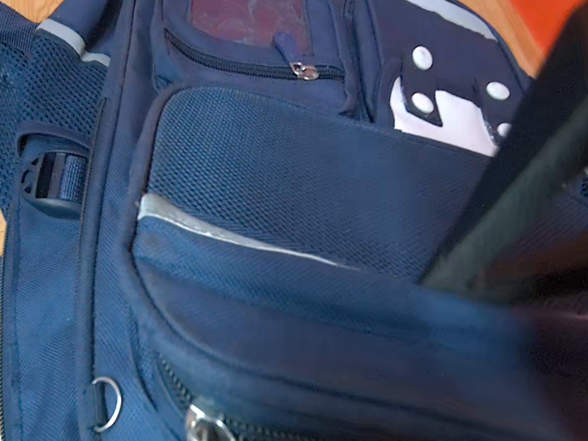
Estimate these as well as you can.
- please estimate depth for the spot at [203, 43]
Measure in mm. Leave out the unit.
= 256
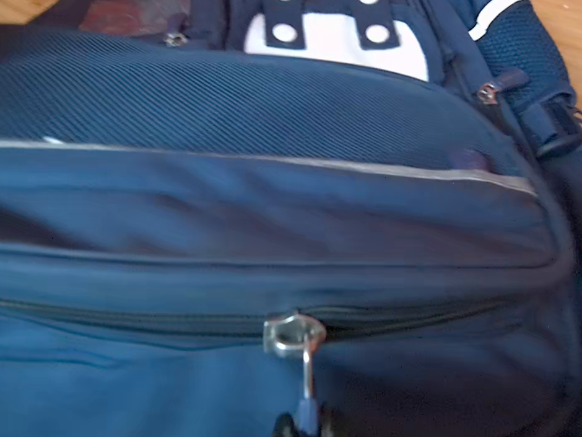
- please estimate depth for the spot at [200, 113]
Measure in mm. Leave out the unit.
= 145
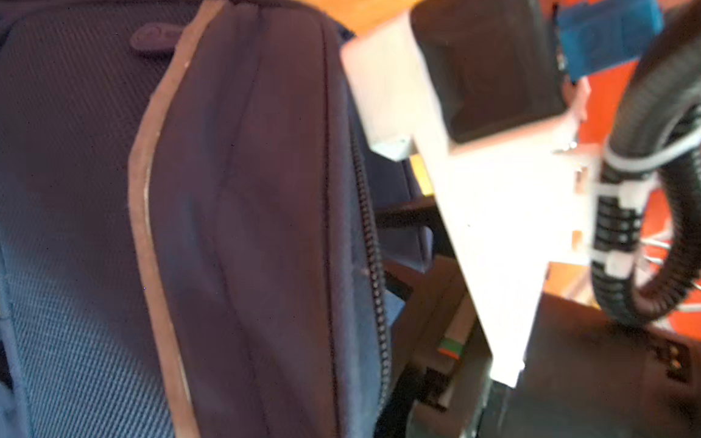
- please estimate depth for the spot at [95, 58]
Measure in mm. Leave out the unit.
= 155
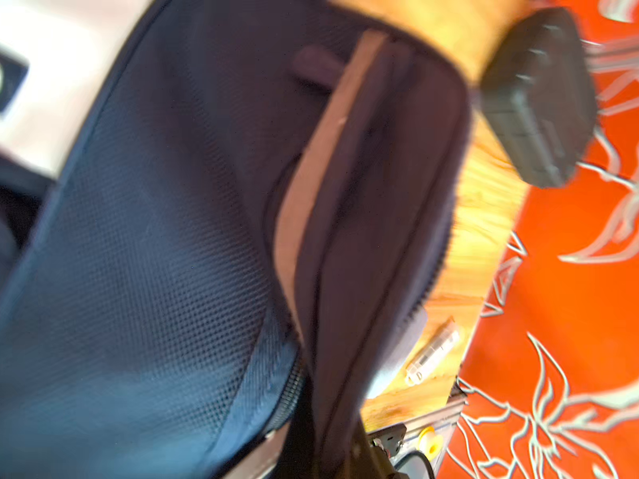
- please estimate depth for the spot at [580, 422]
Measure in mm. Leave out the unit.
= 493
